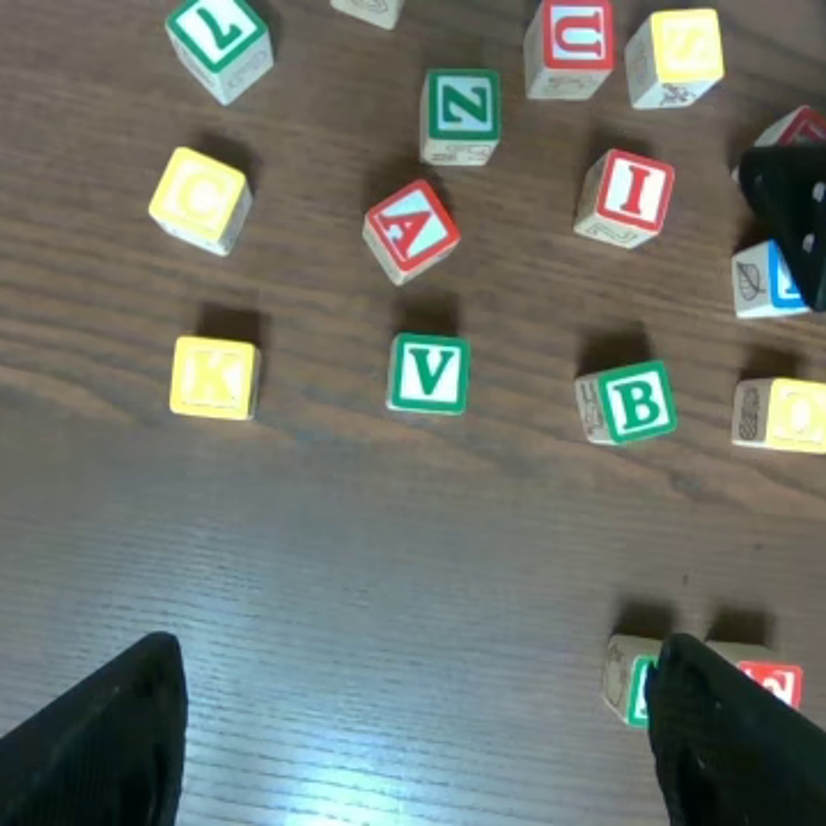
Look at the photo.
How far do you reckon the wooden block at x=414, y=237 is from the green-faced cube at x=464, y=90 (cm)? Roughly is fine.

6 cm

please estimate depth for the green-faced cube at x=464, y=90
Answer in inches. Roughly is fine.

12 in

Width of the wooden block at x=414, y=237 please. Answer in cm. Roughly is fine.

3 cm

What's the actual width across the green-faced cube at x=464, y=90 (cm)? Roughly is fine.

3 cm

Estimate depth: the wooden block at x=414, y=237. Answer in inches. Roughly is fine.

12 in

